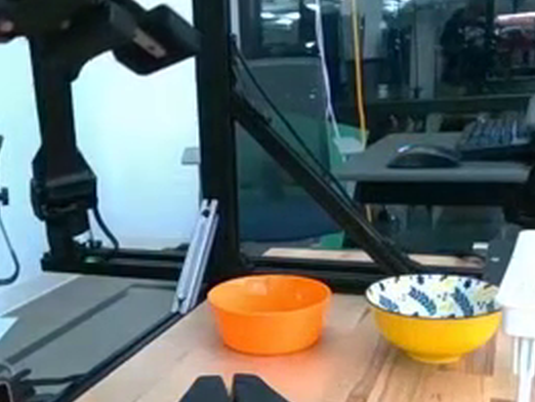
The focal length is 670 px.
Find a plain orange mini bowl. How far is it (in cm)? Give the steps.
Location: (265, 318)
Endpoints: (216, 314), (326, 314)
Size in pixels = 326 - 216 = 110 px
Physical size: about 10.4 cm
Depth = focal length * physical size / size in pixels = 670 * 10.4 / 110 = 63.3 cm
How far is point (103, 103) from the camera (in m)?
3.199
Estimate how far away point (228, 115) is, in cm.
79.0
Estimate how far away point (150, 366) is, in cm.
61.9
